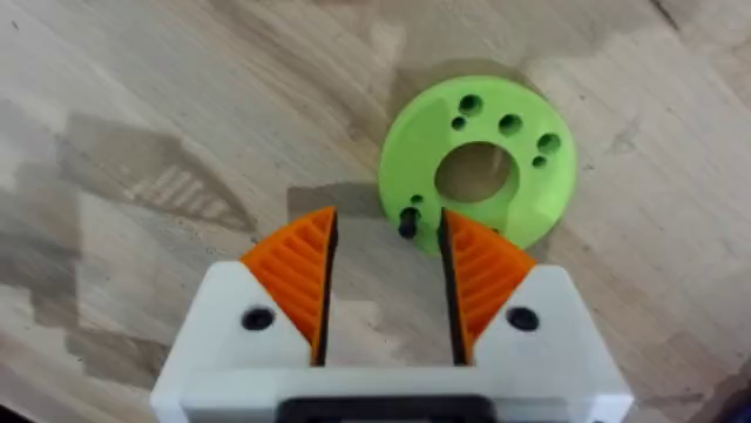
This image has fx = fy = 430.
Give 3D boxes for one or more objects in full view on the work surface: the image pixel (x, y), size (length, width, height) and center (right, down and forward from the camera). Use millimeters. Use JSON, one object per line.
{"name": "green ring with holes", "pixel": [538, 189], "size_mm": [85, 78, 23], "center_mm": [45, -22, 197]}

